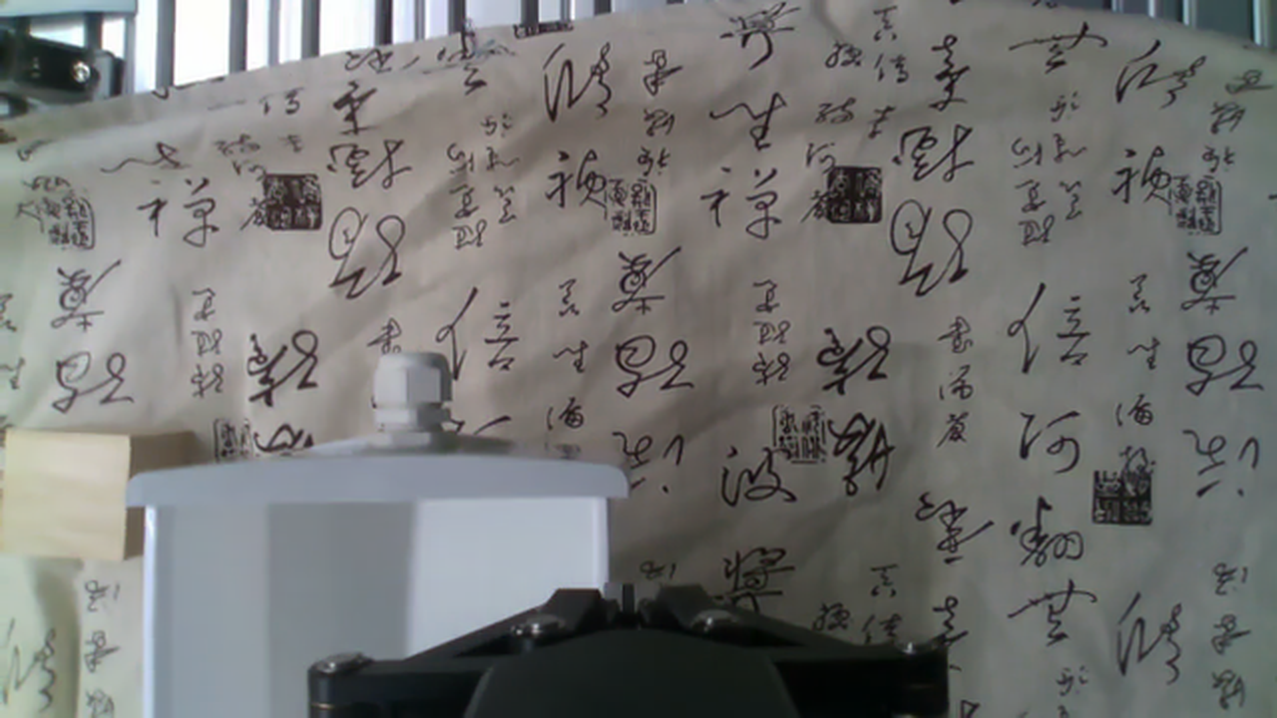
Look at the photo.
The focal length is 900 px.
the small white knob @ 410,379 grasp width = 1 inch.
